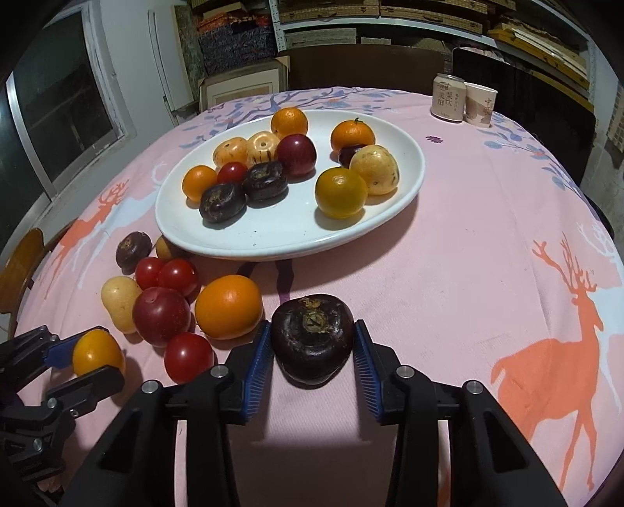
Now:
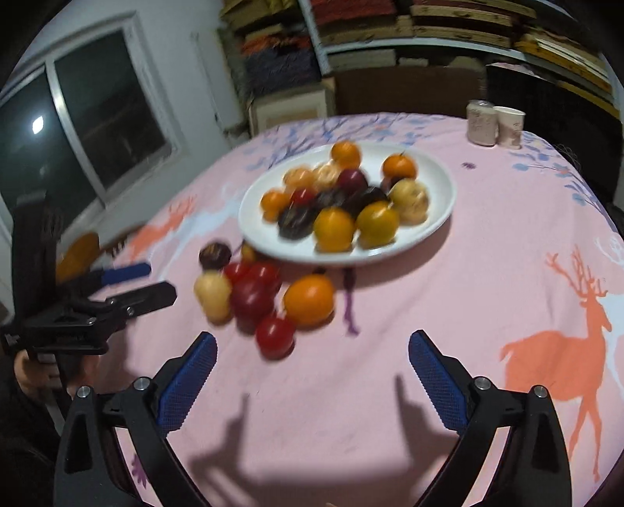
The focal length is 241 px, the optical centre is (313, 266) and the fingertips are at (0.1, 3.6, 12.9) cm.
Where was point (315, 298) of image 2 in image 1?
[236, 305]
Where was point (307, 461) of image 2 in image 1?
out of view
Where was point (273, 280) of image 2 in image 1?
[189, 281]
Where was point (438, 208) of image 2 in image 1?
[403, 183]
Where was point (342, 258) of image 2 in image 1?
[276, 248]
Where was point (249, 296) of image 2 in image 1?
[155, 307]
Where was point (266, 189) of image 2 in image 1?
[192, 165]
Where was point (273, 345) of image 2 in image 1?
[185, 371]
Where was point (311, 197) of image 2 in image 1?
[242, 171]
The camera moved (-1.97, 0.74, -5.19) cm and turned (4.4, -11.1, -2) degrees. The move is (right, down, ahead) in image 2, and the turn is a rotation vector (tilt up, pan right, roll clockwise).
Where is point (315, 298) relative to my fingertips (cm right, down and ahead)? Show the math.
Match in image 1: (236, 305)
Lens distortion: too large to triangulate
Depth by eye ≈ 17.3 cm
Right of the camera = (x - centre x) * depth / focal length = (315 - 313) * 17.3 / 241 = 0.1 cm
Down from the camera = (y - centre y) * depth / focal length = (298 - 266) * 17.3 / 241 = 2.3 cm
Offset = (right, down, depth) - fingertips = (0.1, 2.3, 17.3) - (0.1, 3.6, 12.9) = (0.0, -1.3, 4.4) cm
Between the fingers? no
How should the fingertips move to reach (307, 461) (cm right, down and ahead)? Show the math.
Match in image 1: out of view, so can't triangulate
Depth by eye ≈ 11.4 cm
Right of the camera ≈ -0.4 cm
Down from the camera ≈ 12.3 cm
Offset = (right, down, depth) - fingertips = (-0.4, 12.3, 11.4) - (0.1, 3.6, 12.9) = (-0.5, 8.7, -1.5) cm
Between the fingers? no
